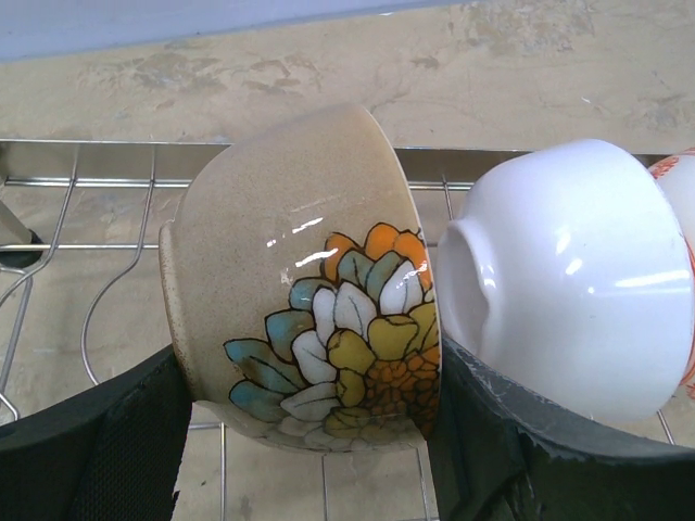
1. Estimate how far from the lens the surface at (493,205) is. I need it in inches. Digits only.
6.5
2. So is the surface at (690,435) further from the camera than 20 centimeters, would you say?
Yes
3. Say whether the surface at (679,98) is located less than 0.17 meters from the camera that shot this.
No
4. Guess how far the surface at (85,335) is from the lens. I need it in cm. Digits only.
23.5
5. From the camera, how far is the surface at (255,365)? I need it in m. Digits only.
0.105
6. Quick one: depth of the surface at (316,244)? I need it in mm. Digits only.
102
